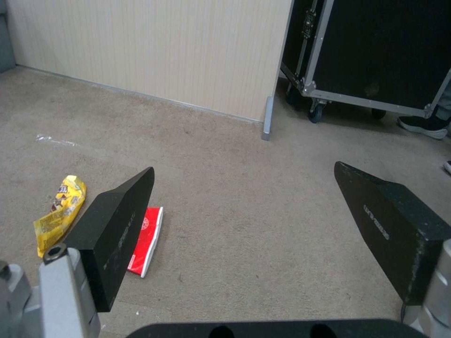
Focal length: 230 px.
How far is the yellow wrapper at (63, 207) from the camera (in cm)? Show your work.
Real size: about 18.9 cm
Opposite edges: (36, 246), (82, 181)
Size in pixels = sqrt((82 - 36)^2 + (246 - 181)^2) = 80 px
Distance from the camera = focal length * real size / size in pixels = 230 * 18.9 / 80 = 54.3 cm
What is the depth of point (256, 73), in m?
1.04
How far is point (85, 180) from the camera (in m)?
0.69
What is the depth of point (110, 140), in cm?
83.4
